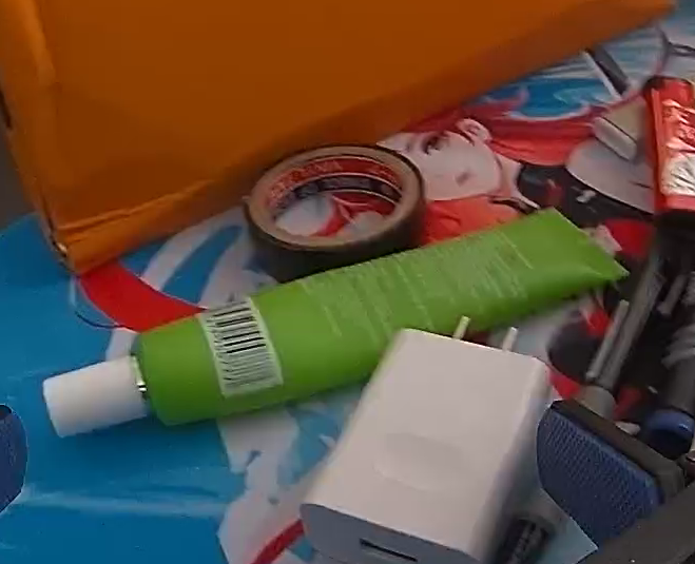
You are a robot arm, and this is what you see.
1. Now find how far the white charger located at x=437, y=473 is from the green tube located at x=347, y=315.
Close to 5.9 centimetres.
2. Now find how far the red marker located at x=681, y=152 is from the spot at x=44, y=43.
Close to 19.1 centimetres.
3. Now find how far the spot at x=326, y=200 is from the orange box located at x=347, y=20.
Close to 6.0 centimetres.
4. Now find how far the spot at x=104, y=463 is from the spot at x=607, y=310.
Close to 14.1 centimetres.
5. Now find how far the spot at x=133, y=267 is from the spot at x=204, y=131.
Close to 4.9 centimetres.
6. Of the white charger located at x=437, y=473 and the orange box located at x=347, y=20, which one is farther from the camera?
The orange box is the more distant one.
